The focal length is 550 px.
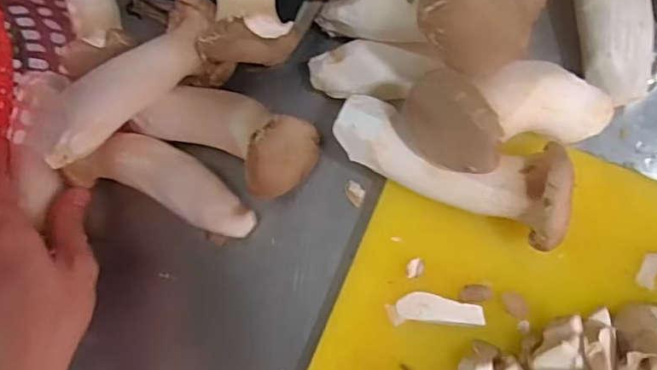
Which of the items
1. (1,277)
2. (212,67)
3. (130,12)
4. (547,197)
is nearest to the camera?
(547,197)

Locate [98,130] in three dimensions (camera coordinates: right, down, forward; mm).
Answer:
(-133, -32, 323)

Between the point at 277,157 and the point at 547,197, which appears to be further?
the point at 277,157

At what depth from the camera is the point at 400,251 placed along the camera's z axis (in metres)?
0.335

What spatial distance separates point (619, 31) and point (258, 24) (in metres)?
0.212

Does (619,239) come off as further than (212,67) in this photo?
No

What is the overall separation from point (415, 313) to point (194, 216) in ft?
0.493

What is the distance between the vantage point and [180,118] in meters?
0.360

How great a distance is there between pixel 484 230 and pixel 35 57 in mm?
353

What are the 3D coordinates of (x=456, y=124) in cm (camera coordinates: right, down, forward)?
(6.2, -2.9, 26.3)

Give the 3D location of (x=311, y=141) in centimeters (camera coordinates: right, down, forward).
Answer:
(-1.1, -2.8, 35.3)

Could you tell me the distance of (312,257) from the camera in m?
0.367

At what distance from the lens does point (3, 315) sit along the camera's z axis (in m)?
0.303

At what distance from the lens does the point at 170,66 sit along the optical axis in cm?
35.0

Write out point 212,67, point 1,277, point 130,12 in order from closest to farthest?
point 1,277
point 212,67
point 130,12

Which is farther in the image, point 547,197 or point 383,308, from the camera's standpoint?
point 383,308

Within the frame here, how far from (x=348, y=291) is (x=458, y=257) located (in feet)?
0.232

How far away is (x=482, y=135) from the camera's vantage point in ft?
0.849

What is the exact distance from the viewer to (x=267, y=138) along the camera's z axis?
330 millimetres

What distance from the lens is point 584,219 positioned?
0.321 meters

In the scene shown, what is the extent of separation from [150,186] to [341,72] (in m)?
0.141

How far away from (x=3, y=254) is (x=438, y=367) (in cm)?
25.2

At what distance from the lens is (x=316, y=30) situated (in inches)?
14.82
